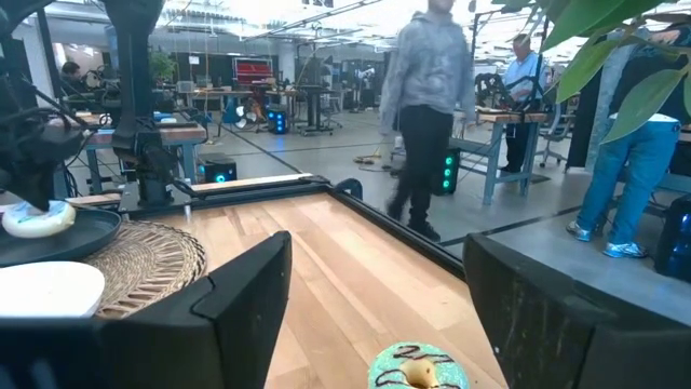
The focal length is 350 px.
* **gripper line to the green donut seen at (x=380, y=371), vertical (wrist cam):** 18.5 cm down
* **the green donut seen at (x=380, y=371) side-to-side offset:** 1.9 cm right
* **depth to the green donut seen at (x=380, y=371):** 29.1 cm
